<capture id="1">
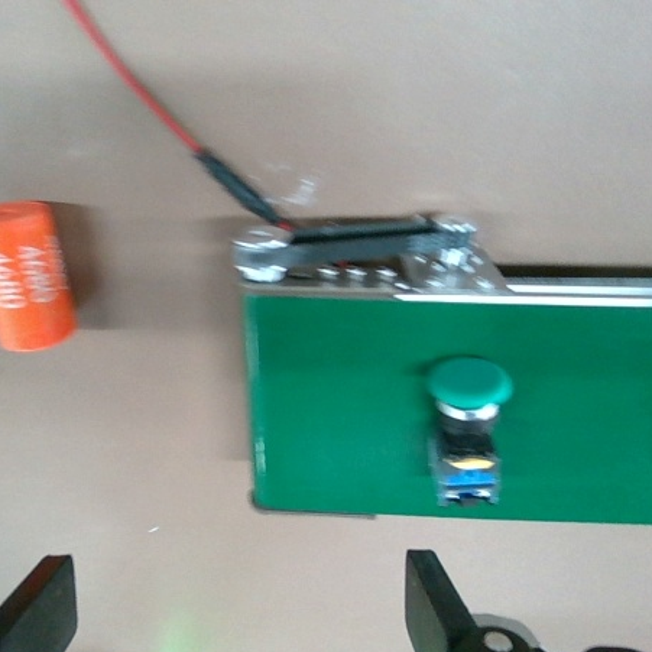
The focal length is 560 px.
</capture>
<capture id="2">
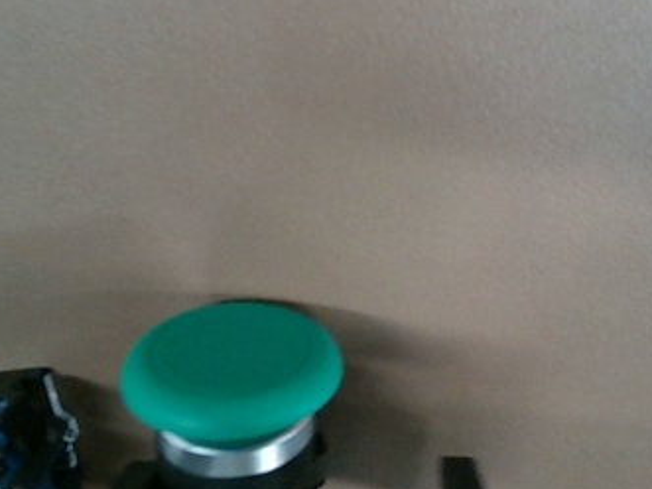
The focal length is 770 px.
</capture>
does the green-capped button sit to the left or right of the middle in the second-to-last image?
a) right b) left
a) right
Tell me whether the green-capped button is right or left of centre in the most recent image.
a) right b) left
b) left
